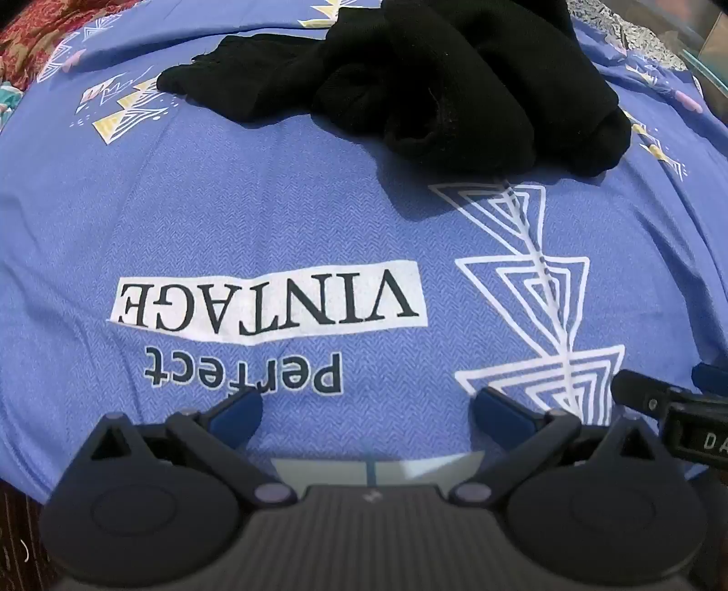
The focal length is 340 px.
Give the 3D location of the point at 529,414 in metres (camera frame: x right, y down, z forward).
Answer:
(0.051, 0.034, 0.099)

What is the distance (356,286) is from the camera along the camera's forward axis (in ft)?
0.525

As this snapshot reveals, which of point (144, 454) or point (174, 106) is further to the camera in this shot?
point (174, 106)

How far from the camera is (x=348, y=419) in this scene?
13.2 cm

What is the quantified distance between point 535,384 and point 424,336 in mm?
58

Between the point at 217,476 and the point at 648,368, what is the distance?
21.4 cm

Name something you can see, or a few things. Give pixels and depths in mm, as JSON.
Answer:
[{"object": "printed lettering", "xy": [269, 303], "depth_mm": 154}, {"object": "black pants", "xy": [410, 87], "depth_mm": 164}]

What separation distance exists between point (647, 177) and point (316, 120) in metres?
0.311

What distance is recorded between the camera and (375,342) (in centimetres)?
14.8

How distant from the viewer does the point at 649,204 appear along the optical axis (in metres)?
0.204

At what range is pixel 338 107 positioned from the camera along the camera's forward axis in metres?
0.200

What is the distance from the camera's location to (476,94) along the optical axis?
0.136 metres

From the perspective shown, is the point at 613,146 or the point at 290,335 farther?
the point at 613,146

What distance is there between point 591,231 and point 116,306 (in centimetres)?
28.9

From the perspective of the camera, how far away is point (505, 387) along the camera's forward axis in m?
0.141

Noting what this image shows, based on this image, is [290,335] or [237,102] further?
[237,102]

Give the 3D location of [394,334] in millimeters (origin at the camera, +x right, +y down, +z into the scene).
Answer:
(10, 10, 150)

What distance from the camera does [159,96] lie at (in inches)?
9.11
